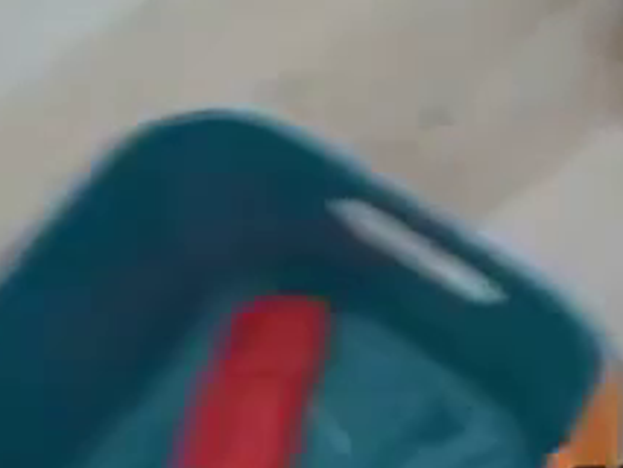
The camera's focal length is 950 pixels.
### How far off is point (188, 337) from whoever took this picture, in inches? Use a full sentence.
Point (188, 337) has a depth from the camera of 11.9 inches.

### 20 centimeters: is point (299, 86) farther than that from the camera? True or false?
true

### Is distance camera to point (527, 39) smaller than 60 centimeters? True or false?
true

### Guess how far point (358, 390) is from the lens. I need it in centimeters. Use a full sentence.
The camera is separated from point (358, 390) by 29.1 centimeters.

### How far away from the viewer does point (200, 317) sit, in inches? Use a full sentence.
The camera is separated from point (200, 317) by 12.0 inches.

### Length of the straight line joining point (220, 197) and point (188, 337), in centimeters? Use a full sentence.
The 3D distance between point (220, 197) and point (188, 337) comes to 5.1 centimeters.

